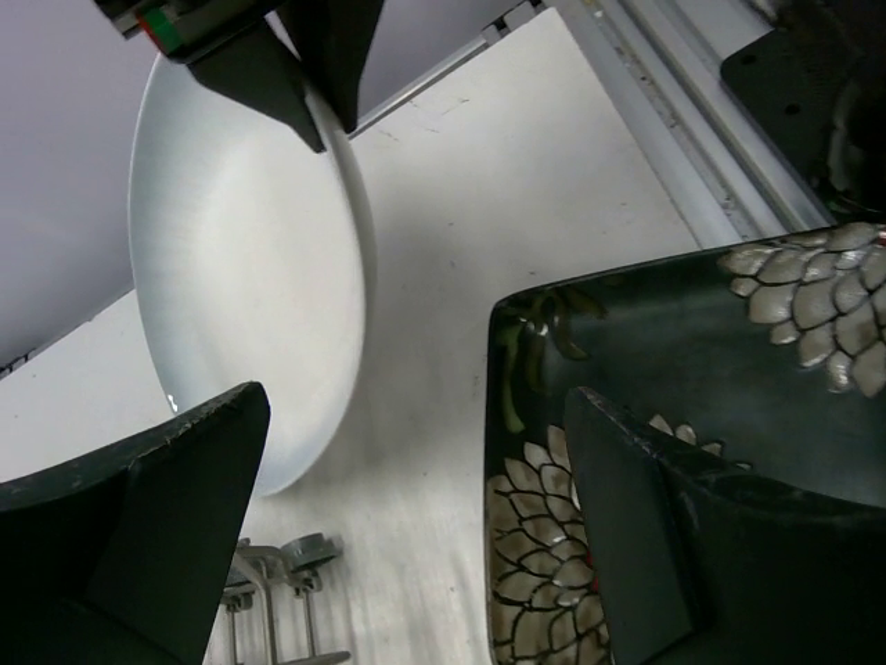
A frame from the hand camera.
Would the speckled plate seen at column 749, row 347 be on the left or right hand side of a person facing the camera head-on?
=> Left.
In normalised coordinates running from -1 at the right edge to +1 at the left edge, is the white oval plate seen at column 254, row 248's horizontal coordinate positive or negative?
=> Positive.
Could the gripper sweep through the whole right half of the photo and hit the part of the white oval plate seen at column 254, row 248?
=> No.
